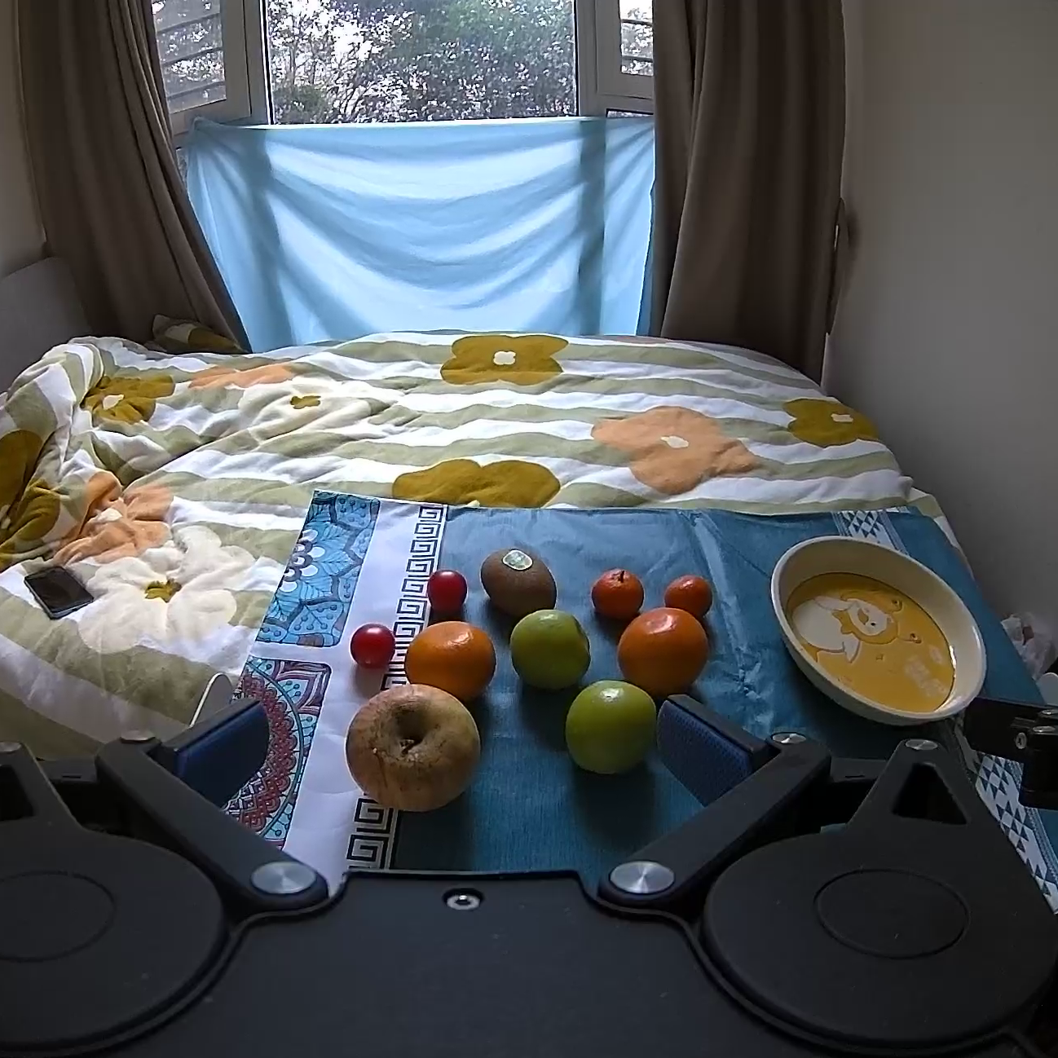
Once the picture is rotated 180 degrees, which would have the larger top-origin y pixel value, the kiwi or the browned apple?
The kiwi
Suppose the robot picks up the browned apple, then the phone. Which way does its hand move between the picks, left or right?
Left
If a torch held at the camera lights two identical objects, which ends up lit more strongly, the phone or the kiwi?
The kiwi
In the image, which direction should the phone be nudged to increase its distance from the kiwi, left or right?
Left
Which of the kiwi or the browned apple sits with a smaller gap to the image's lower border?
The browned apple
